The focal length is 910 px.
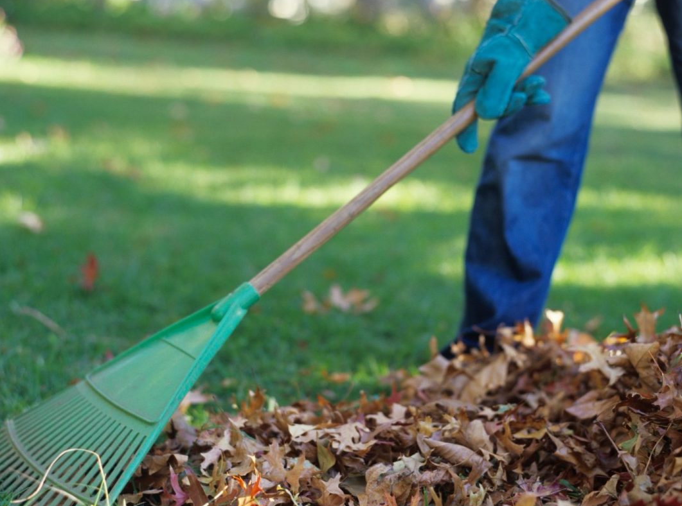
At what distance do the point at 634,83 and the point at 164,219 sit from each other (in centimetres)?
1206

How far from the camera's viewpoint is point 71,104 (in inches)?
287

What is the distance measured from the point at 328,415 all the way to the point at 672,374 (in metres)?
0.82

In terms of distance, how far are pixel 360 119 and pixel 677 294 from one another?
4702 millimetres

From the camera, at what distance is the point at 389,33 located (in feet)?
53.9

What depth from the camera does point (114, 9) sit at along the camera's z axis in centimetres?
1866

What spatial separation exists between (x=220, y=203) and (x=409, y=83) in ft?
24.3

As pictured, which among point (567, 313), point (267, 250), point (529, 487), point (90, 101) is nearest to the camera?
point (529, 487)

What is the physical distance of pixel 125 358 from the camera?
7.11ft

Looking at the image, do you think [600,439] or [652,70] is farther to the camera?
[652,70]

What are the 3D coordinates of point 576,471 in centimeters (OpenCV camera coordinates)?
(50, 46, 192)

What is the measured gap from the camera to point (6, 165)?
494 cm

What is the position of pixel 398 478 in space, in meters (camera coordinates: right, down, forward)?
(0.12, 0.47, 1.92)

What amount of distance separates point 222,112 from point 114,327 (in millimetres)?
4920

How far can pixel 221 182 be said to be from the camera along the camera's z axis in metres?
5.12

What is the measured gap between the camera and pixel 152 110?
7.45 m

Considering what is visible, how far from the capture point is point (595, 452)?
1.93 meters

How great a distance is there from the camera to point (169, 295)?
3310 mm

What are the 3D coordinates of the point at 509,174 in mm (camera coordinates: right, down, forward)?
(458, -213, 2465)

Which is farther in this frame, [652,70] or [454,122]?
[652,70]

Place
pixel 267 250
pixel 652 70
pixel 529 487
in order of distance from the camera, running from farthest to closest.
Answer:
pixel 652 70
pixel 267 250
pixel 529 487

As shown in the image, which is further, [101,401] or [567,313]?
[567,313]

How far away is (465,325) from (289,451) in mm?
804
